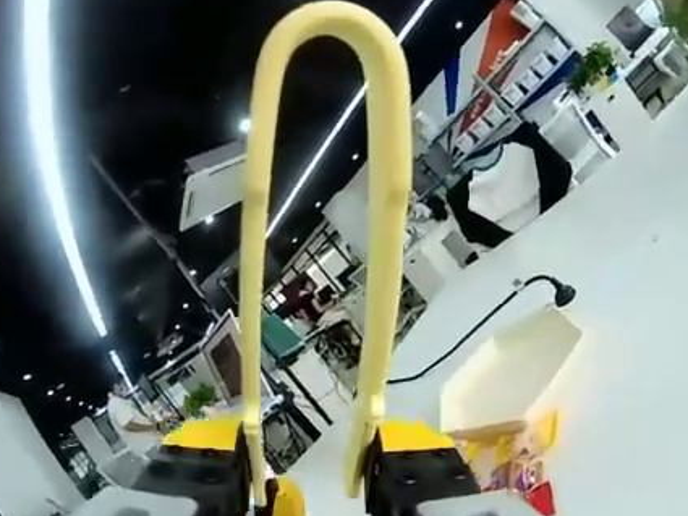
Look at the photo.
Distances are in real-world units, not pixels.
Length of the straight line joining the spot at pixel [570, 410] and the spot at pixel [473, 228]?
38.6 inches
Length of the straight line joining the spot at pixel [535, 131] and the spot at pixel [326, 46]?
112.3 inches
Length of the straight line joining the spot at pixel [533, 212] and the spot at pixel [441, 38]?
171.4 inches
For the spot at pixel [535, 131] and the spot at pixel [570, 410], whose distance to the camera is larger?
the spot at pixel [535, 131]
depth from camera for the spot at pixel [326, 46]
119.3 inches
